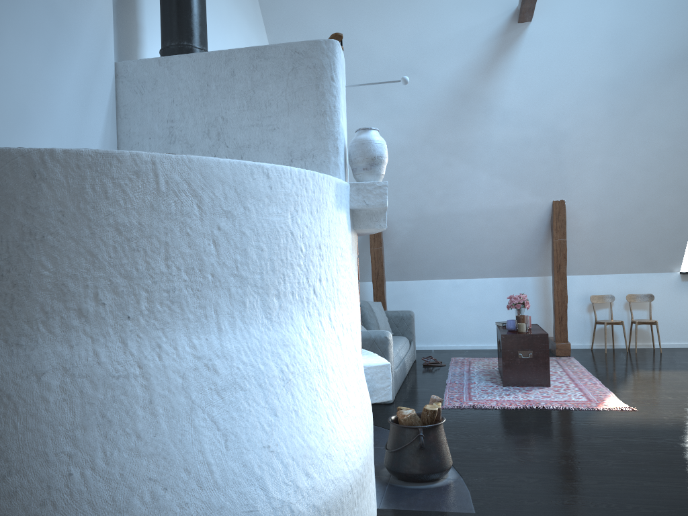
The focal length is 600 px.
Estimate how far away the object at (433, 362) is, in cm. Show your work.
Opposite edges: (422, 365), (445, 365)
Real size ≈ 26.2 cm
Apparent size = 445 − 422 = 23 px
Depth = focal length × real size / apparent size = 600 × 26.2 / 23 = 683.5 cm
